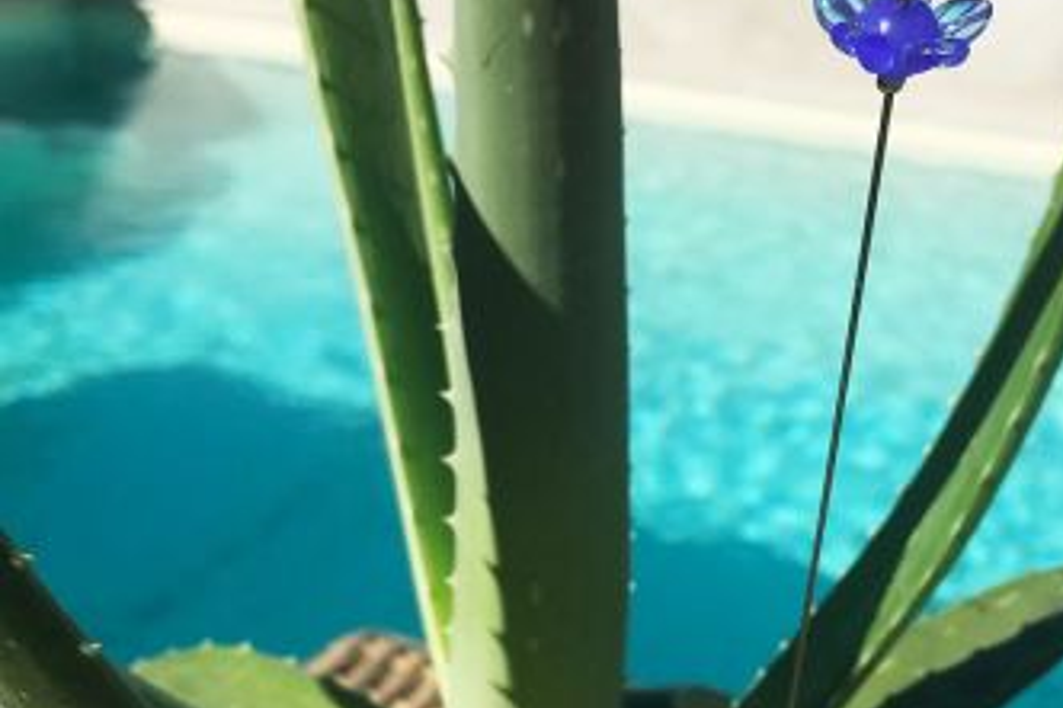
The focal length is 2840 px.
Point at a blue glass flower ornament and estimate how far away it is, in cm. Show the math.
Location: (898, 24)
Edge pixels: (818, 11), (978, 33)
Span in pixels = sqrt((978 - 818)**2 + (33 - 11)**2) = 162 px
True span ~ 2.7 cm
Distance = focal length * true span / span in pixels = 2840 * 2.7 / 162 = 47.3 cm
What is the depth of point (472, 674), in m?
0.560
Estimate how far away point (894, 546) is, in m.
0.615
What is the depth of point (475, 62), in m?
0.482
